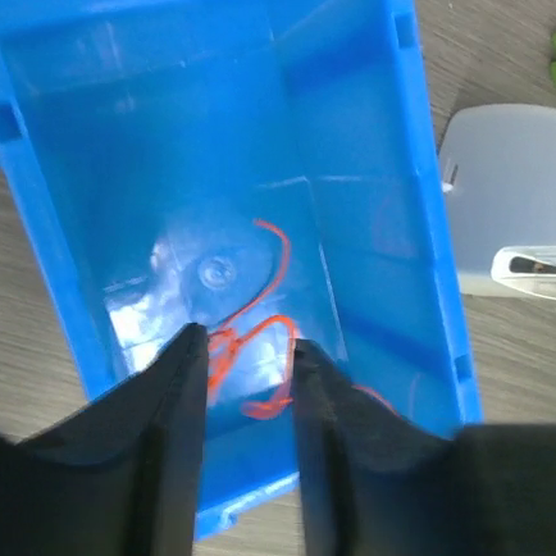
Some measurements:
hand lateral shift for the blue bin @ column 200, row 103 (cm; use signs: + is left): 2.7
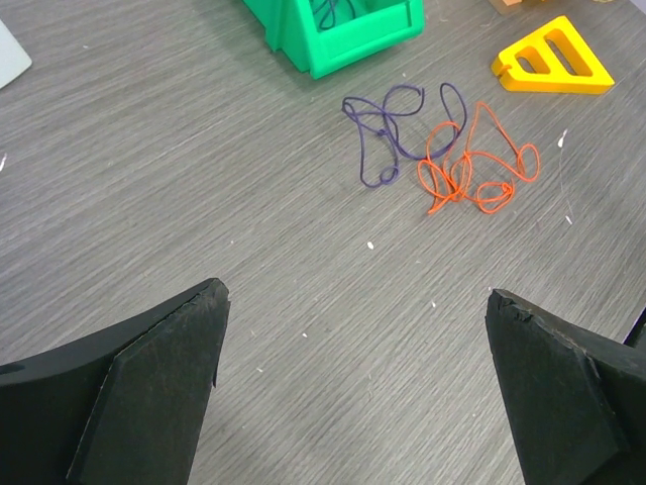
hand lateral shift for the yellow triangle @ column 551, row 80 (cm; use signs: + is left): -18.6
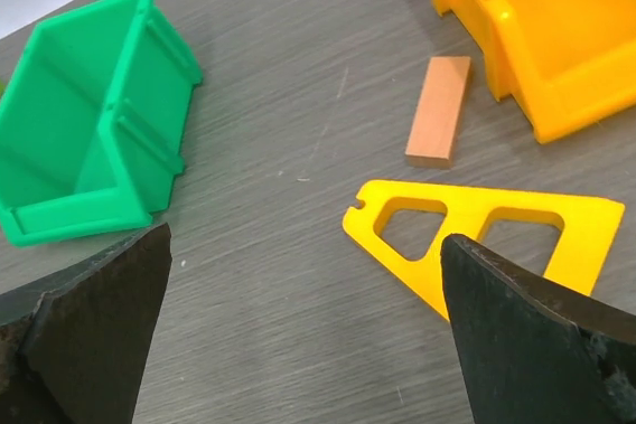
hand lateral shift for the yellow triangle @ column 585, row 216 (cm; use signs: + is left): -13.0
